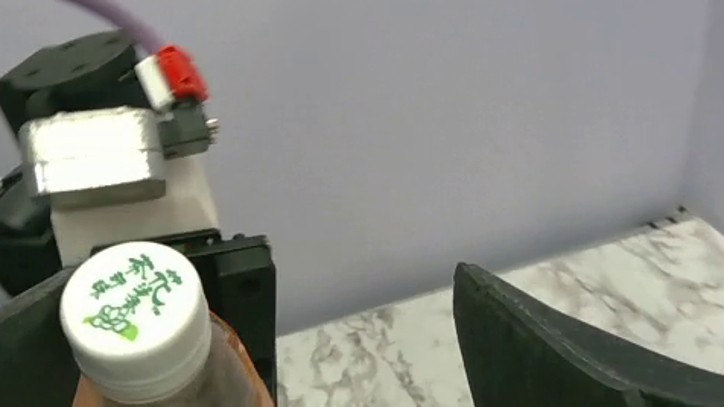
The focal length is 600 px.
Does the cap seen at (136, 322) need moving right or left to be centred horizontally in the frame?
Right.
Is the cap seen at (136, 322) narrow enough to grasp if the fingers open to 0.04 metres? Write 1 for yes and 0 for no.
1
